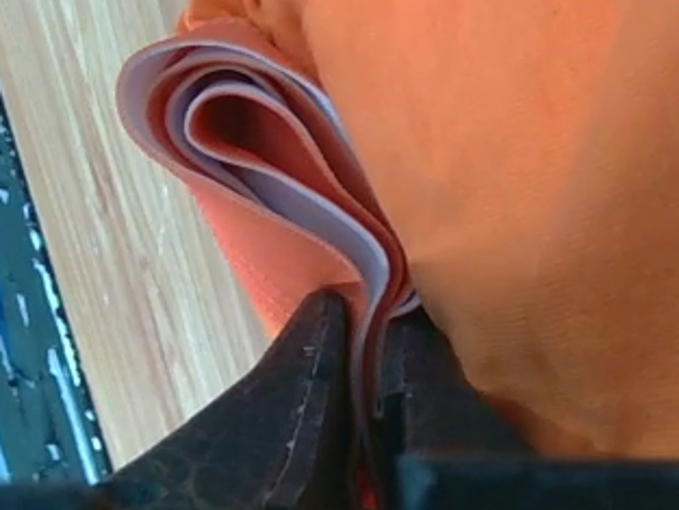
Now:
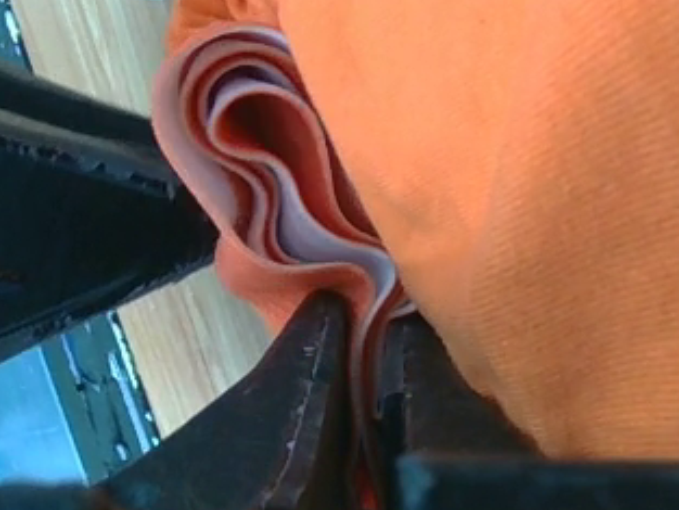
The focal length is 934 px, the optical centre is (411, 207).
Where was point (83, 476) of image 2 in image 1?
[6, 474]
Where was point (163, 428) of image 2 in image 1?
[108, 427]
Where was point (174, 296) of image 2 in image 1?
[135, 291]
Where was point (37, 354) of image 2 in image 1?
out of view
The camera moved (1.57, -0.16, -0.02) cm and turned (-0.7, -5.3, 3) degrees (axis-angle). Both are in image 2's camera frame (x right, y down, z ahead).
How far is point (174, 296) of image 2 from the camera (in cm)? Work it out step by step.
Same point in image 1: (135, 291)
Lens distortion: small
Without the rotation = (135, 291) rotated by (0.7, 5.3, -3) degrees = (231, 290)
Disparity in x = 231 − 174 = 57 px
Pixels from centre = 231 − 411 = -180 px
Depth = (focal length × move right − pixels from centre × move ahead) / disparity = (934 × 1.57 − (-180) × (-0.02)) / 57 = (1466.38 − 3.6) / 57 = 1462.78 / 57 = 25.7 cm
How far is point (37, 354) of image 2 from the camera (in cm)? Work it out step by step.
Same point in image 1: out of view, so can't triangulate
Estimated depth ≈ 43.4 cm
